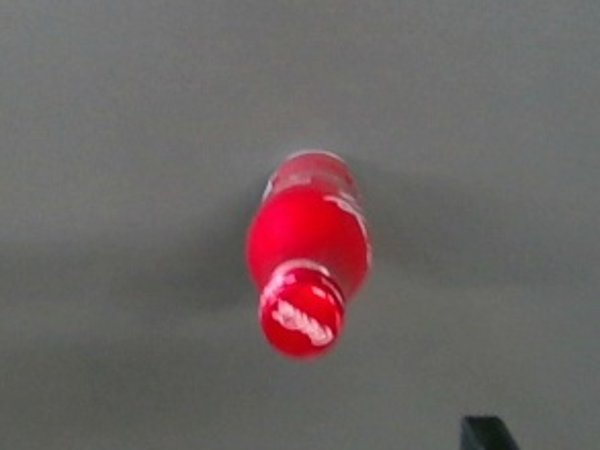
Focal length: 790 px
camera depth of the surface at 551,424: 18.2 inches.
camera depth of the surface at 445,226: 17.2 inches.
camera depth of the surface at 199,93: 16.6 inches.
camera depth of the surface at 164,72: 16.5 inches.
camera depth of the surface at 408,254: 17.3 inches.
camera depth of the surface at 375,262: 17.4 inches.
